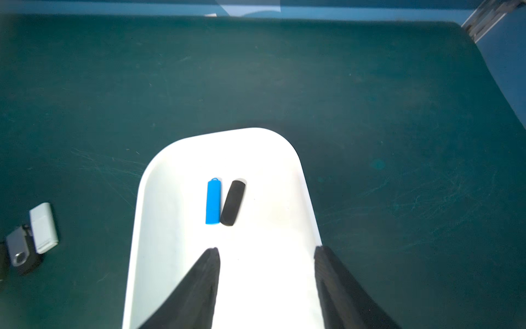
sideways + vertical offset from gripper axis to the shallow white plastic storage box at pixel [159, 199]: It's 0.117 meters to the left and 0.043 meters down in the gripper's frame.
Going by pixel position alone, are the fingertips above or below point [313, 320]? The fingertips appear above point [313, 320] in the image.
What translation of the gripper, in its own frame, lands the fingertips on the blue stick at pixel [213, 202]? In the end effector's own frame, reaching the blue stick at pixel [213, 202] takes a move of 0.065 meters to the left, 0.066 meters down and 0.127 meters forward.
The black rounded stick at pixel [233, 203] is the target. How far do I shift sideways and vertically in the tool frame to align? To center the black rounded stick at pixel [233, 203] on the tool axis, the gripper moves 0.039 meters to the left and 0.068 meters down.
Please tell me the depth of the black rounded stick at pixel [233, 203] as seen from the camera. Depth: 0.240 meters.
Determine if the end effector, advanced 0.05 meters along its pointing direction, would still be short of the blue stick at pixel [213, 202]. Yes.
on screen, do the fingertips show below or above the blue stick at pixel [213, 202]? The fingertips appear below the blue stick at pixel [213, 202] in the picture.
